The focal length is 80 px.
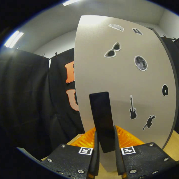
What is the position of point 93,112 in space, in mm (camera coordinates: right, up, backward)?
(5, -39, -119)

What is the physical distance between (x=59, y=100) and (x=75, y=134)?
1.830 ft

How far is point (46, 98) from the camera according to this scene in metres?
1.035

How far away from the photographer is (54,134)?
2.994 feet

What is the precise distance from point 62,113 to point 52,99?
0.889 feet

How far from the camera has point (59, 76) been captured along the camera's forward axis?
41.44 inches

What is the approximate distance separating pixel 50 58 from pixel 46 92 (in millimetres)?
638

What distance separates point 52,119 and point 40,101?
12.76 inches

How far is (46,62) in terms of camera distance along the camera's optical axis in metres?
1.125

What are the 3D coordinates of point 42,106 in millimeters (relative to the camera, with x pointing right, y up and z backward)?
(-658, -253, -966)

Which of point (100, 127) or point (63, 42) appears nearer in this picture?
point (100, 127)

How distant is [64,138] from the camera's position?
933mm

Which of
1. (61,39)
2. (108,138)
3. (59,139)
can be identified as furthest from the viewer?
(61,39)

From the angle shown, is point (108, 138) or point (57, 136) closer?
point (108, 138)

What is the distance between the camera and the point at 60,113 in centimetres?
104.8

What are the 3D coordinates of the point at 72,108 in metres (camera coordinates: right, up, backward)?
(-0.225, -0.268, -0.989)

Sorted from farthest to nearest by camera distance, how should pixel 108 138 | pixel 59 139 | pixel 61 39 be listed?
pixel 61 39
pixel 59 139
pixel 108 138

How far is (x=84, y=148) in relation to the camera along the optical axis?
0.064 m

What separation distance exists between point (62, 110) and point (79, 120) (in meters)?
0.292

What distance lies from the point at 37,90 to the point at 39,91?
0.035m

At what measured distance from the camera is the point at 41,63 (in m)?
1.060

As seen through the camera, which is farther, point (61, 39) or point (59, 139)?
point (61, 39)

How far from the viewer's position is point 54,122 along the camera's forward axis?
3.238 feet
